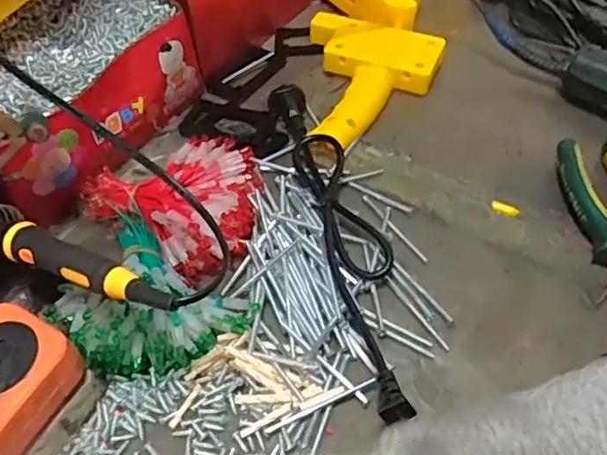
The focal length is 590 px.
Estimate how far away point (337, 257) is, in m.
0.40
